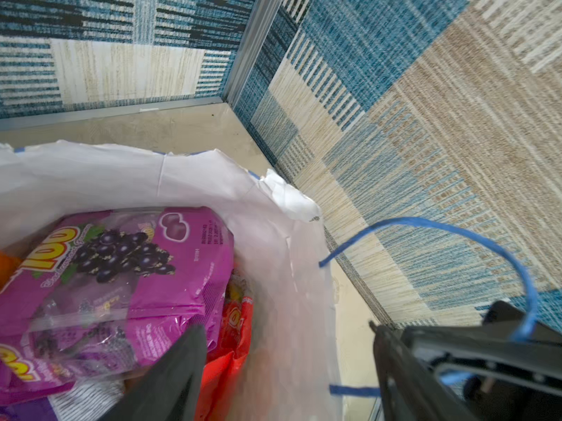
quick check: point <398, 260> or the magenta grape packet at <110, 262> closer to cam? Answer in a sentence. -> It looks like the magenta grape packet at <110, 262> is nearer.
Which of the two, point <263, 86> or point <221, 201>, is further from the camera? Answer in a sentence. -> Point <263, 86> is further away.
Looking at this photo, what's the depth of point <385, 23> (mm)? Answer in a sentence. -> It's roughly 373 mm from the lens.
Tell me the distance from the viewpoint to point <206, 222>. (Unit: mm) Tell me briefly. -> Depth: 233 mm.
